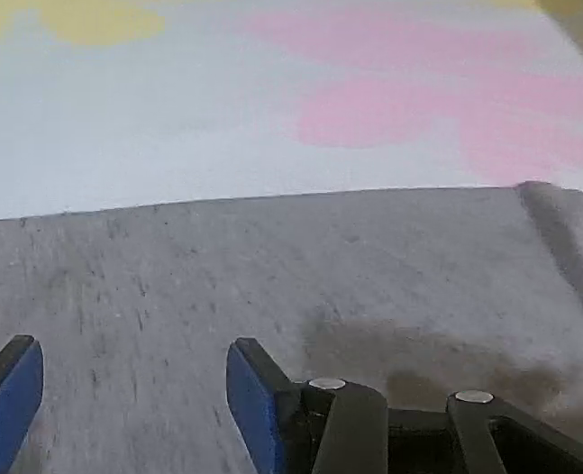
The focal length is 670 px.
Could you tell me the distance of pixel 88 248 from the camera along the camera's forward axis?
30.7cm

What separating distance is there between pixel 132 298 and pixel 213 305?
37mm

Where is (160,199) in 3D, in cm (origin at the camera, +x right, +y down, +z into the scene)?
(-6.7, -1.9, 33.9)

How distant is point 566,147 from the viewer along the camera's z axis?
45.4 centimetres

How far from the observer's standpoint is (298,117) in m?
0.406

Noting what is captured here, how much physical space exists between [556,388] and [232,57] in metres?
0.288

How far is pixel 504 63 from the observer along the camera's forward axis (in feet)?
1.664

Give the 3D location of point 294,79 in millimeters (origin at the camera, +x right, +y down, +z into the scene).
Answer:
(3, -102, 431)

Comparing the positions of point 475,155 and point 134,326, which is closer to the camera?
point 134,326

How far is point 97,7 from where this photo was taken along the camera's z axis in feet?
1.452

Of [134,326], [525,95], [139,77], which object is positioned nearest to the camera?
[134,326]

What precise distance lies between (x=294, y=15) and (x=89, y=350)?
31.5 cm

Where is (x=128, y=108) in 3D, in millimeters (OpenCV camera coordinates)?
(-94, -75, 379)

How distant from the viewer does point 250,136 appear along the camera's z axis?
385mm

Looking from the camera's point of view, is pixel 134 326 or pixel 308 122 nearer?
pixel 134 326

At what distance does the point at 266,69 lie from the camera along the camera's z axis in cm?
43.1

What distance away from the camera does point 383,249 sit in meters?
0.350

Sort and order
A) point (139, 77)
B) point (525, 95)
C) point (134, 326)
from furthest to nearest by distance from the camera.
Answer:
point (525, 95) > point (139, 77) > point (134, 326)

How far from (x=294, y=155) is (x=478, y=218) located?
11.5 cm

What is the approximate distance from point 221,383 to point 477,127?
0.864 ft

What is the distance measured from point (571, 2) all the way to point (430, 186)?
1.234 feet

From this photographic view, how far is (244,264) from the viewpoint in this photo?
32.3 cm
